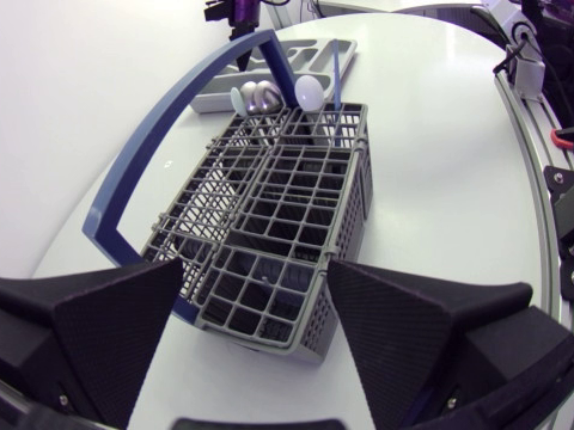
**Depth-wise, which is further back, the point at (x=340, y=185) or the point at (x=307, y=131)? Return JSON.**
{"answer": "point at (x=307, y=131)"}

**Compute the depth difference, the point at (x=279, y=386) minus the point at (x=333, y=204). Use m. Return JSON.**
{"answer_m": 0.033}

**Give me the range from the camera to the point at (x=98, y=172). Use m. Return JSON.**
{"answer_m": 0.591}

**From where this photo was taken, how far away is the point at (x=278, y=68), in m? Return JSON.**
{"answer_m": 0.217}

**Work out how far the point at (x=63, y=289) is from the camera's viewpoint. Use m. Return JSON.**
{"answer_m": 0.042}

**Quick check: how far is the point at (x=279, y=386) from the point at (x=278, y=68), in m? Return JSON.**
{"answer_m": 0.293}

